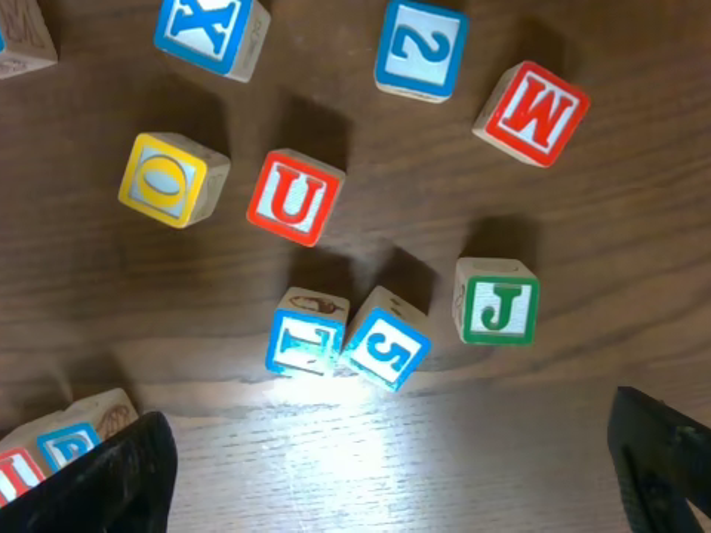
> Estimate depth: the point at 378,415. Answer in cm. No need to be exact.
approximately 25 cm
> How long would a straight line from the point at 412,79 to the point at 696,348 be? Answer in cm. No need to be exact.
approximately 19 cm
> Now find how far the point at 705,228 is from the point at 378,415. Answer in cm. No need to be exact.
approximately 18 cm
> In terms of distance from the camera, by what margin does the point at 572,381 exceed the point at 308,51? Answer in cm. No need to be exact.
approximately 3 cm
